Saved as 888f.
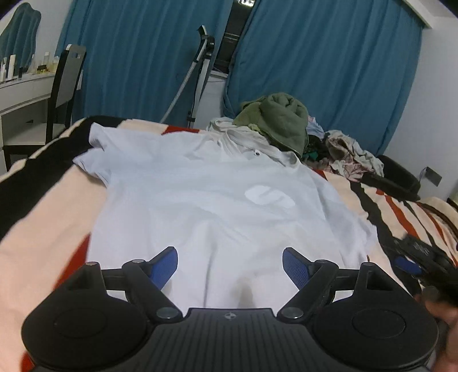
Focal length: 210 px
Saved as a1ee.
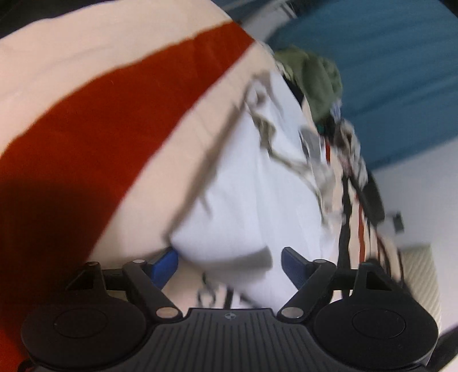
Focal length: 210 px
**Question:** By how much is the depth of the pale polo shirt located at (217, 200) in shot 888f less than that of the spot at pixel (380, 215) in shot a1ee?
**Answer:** 1167 mm

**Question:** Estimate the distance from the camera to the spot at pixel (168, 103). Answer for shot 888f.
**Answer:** about 1410 mm

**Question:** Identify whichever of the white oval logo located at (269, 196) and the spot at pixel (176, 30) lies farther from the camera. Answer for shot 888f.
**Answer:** the spot at pixel (176, 30)

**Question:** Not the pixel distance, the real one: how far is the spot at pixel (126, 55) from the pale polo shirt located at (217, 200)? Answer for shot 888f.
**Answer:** about 1530 mm

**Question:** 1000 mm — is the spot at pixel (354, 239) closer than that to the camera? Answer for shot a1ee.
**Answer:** yes

